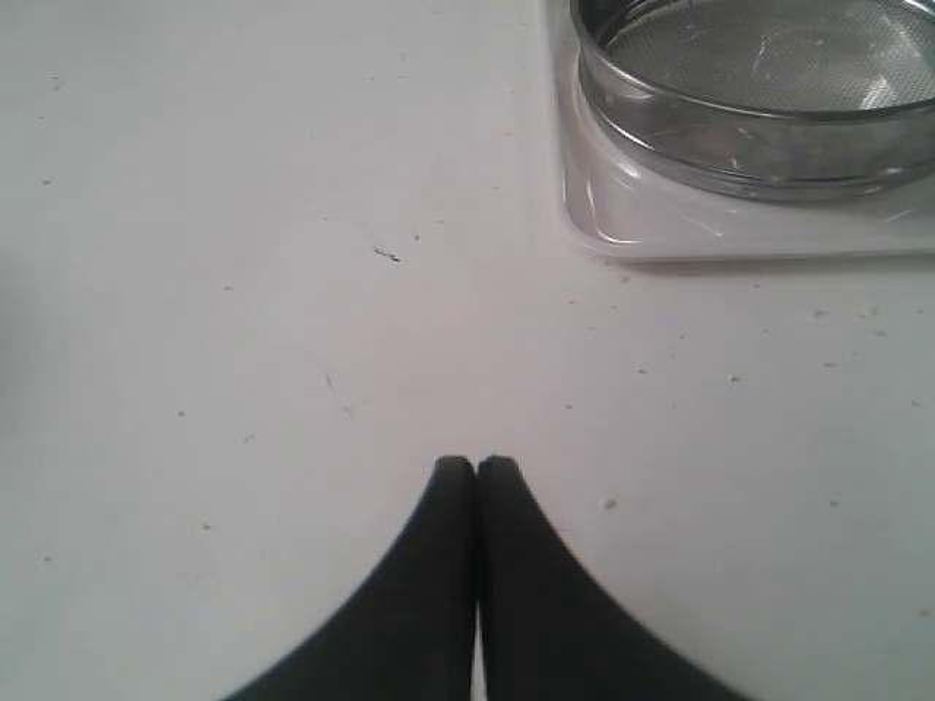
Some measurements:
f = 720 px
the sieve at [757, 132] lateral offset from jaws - 11.3 cm to the right
